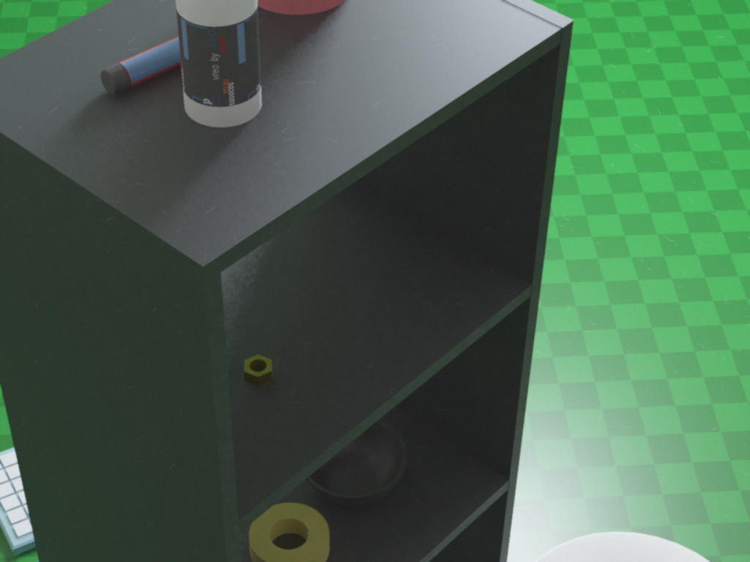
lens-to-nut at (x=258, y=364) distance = 108 centimetres
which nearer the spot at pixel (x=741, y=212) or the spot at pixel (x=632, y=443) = The spot at pixel (x=632, y=443)
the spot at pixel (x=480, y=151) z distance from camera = 112 centimetres
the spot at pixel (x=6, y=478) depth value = 159 centimetres
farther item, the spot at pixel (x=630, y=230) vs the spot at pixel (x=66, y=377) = The spot at pixel (x=630, y=230)
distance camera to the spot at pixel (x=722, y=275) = 187 centimetres
